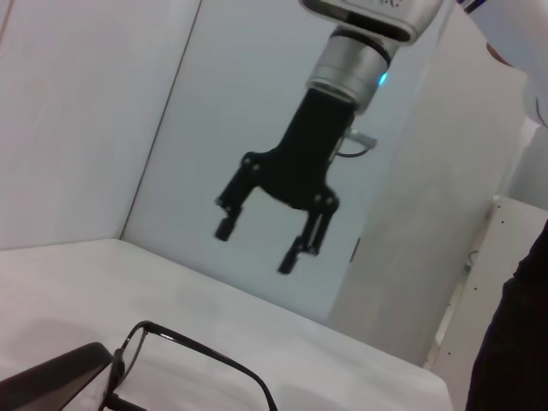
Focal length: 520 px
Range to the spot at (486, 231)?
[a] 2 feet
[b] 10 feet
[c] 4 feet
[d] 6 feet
[d]
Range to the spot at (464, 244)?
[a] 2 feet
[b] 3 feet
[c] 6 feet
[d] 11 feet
[c]
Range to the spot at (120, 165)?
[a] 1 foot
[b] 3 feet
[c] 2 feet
[b]
